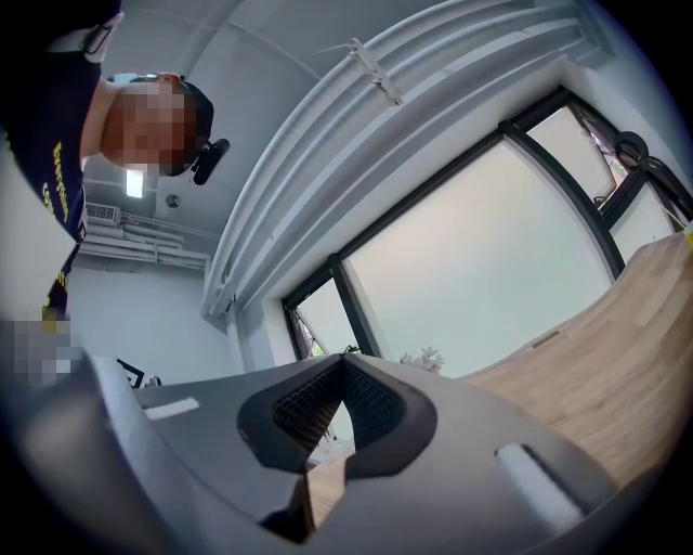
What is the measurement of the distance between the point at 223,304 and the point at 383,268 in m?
2.005

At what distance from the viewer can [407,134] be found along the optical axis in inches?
31.41

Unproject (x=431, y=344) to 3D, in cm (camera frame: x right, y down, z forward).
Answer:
(55.0, 45.3, 95.4)

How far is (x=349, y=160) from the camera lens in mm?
937

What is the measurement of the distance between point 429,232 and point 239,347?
7.744ft

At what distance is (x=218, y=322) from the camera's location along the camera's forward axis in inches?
80.85

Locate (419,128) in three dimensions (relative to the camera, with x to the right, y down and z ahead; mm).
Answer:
(440, -884, 750)

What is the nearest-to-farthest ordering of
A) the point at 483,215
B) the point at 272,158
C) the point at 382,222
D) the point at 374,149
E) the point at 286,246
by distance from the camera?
1. the point at 272,158
2. the point at 483,215
3. the point at 374,149
4. the point at 382,222
5. the point at 286,246

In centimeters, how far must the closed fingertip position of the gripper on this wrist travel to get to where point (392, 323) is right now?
112.6

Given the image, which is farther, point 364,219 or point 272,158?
point 364,219

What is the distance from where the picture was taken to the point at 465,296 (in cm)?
85.7

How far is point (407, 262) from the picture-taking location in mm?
1104

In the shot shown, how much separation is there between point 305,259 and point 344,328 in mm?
732

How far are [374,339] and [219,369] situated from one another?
2.192 metres

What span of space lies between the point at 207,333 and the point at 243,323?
595 mm

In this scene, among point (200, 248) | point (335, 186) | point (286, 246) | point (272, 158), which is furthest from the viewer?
point (200, 248)

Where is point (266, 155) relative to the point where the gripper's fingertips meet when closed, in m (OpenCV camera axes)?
(-0.415, -0.681, 0.599)

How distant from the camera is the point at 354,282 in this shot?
53.94 inches

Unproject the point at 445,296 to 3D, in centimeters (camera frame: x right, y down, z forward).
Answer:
(61.5, 13.7, 93.1)

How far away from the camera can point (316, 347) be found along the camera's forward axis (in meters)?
1.821

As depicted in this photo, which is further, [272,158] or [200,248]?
[200,248]

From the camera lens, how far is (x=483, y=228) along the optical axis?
2.648 ft

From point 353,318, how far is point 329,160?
1073mm

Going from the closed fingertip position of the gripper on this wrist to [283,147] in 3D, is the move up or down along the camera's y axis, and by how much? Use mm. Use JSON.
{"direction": "up", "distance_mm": 698}

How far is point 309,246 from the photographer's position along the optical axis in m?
1.249

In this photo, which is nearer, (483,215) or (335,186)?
(483,215)

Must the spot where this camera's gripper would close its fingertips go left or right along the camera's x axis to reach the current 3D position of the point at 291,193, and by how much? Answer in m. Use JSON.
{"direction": "left", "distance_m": 0.344}
